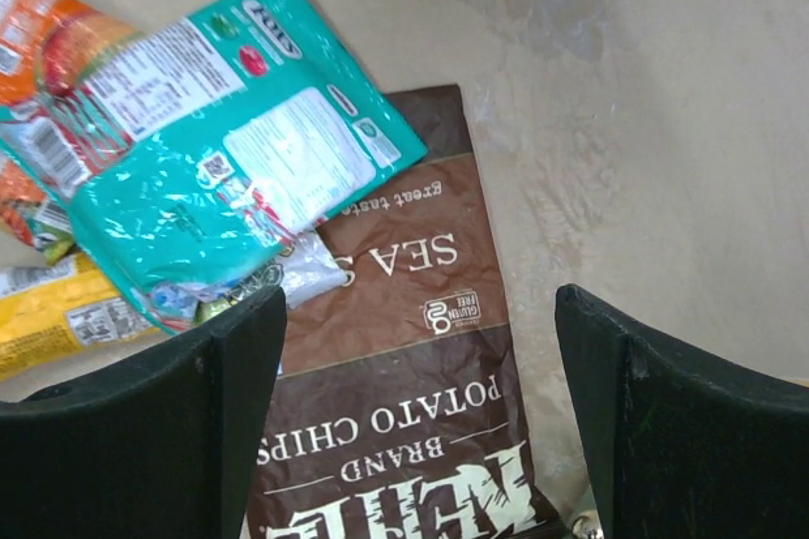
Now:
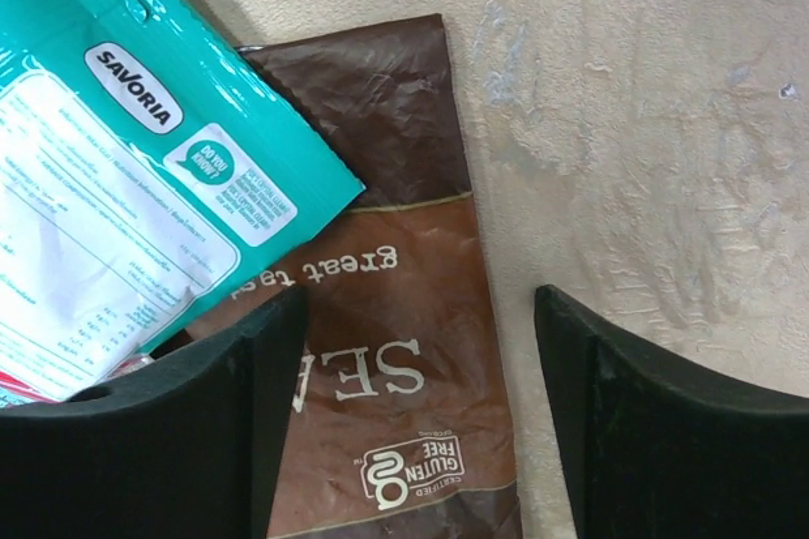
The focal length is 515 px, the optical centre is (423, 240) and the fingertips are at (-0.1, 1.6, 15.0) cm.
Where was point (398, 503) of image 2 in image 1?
[445, 330]
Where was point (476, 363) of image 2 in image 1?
[484, 244]
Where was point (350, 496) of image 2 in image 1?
[417, 327]
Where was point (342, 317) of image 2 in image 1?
[413, 222]
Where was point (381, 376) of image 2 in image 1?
[434, 253]
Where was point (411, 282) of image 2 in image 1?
[448, 199]
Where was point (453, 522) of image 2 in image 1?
[477, 345]
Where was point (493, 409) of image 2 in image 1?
[495, 274]
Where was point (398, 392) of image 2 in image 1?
[443, 263]
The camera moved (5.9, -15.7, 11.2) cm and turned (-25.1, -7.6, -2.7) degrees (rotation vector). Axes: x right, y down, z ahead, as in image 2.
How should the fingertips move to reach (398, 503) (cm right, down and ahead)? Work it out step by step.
Same point in image 1: (445, 330)
Lens distortion: small
With the camera's turn undone = (445, 330) rotated by (25.1, 7.6, 2.7) degrees = (518, 102)
Shift in y = 102 - 503 = -401 px
Pixels from centre = 102 - 240 = -138 px
Depth = (focal length * move down - pixels from centre * move ahead) / shift = (515 * (-15.7) - (-138) * 11.2) / (-401) = (-8085.5 - (-1545.6)) / (-401) = -6539.9 / (-401) = 16.3 cm
Right of the camera = (x - centre x) * depth / focal length = (398 - 423) * 16.3 / 515 = -0.8 cm
Down from the camera = (y - centre y) * depth / focal length = (503 - 240) * 16.3 / 515 = 8.3 cm
From the fingertips = (right, down, depth) - fingertips = (-0.8, 8.3, 16.3) - (-0.1, 1.6, 15.0) = (-0.7, 6.7, 1.3) cm
Is that point where the fingertips would close? no
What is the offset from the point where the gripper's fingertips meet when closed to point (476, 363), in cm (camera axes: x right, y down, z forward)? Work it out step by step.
Same point in image 1: (484, 244)
Lens distortion: small
With the camera's turn undone = (484, 244) rotated by (25.1, 7.6, 2.7) degrees = (571, 5)
Shift in y = 5 - 363 = -358 px
Pixels from centre = 5 - 240 = -235 px
Depth = (focal length * move down - pixels from centre * move ahead) / shift = (515 * (-15.7) - (-235) * 11.2) / (-358) = (-8085.5 - (-2632)) / (-358) = -5453.5 / (-358) = 15.2 cm
Right of the camera = (x - centre x) * depth / focal length = (476 - 423) * 15.2 / 515 = 1.6 cm
Down from the camera = (y - centre y) * depth / focal length = (363 - 240) * 15.2 / 515 = 3.6 cm
From the fingertips = (right, down, depth) - fingertips = (1.6, 3.6, 15.2) - (-0.1, 1.6, 15.0) = (1.7, 2.0, 0.2) cm
Is that point where the fingertips would close? maybe
